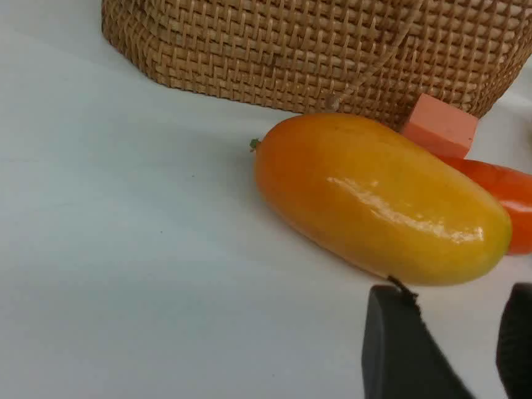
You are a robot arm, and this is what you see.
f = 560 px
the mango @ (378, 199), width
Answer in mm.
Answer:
approx. 60mm
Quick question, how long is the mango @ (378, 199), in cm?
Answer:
approx. 11.3cm
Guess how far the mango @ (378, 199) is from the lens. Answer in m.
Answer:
approx. 0.228m
